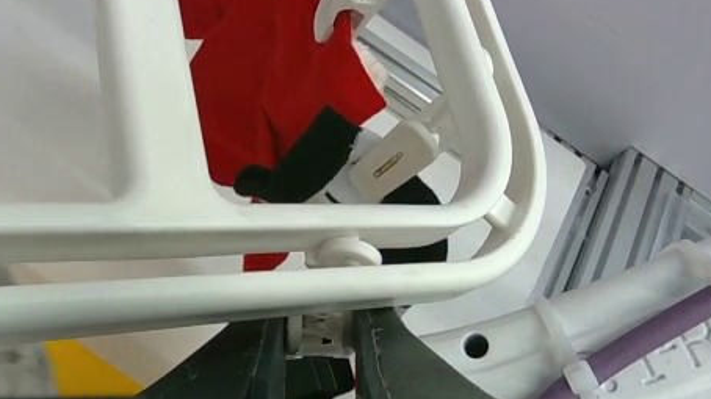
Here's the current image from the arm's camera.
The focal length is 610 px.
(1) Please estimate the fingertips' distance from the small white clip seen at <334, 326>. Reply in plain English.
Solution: Measured at the fingertips, my distance to the small white clip seen at <334, 326> is 22 millimetres.
